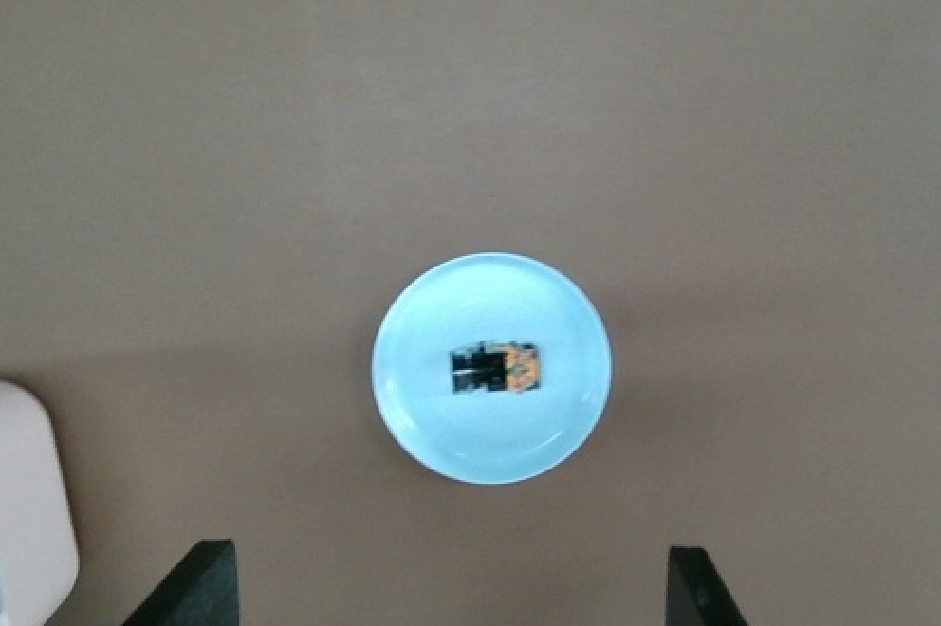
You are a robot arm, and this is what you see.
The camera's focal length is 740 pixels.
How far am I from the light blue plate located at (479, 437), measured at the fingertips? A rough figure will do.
around 43 centimeters
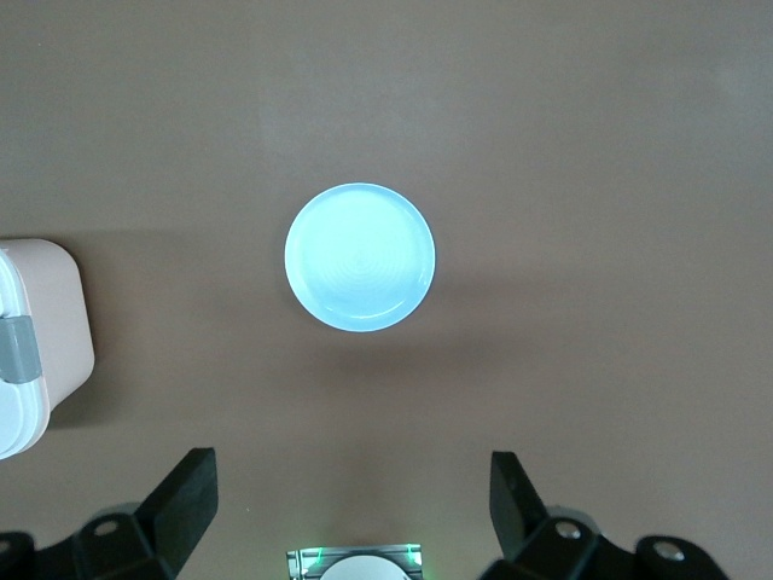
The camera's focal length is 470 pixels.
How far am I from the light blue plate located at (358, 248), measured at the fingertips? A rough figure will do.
around 44 centimeters
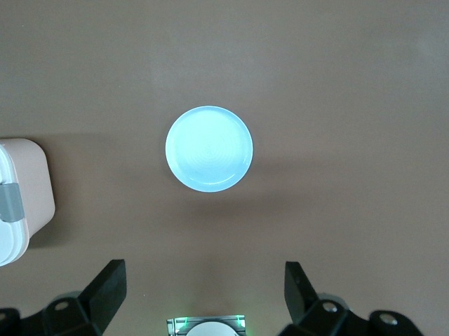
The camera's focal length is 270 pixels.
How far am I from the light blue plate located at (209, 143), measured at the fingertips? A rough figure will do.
around 44 centimeters
